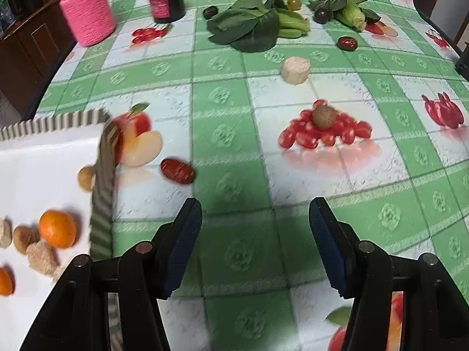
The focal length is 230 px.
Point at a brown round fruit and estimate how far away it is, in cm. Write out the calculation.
Position in the image: (322, 116)
Edge pixels: (317, 128), (328, 106)
Span in pixels = √((328 - 317)² + (128 - 106)²) = 25 px
Actual span ≈ 2.2 cm
Distance = focal length × actual span / span in pixels = 230 × 2.2 / 25 = 20.2 cm
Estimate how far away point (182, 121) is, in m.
0.206
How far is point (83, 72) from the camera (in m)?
0.252
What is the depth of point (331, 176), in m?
0.181
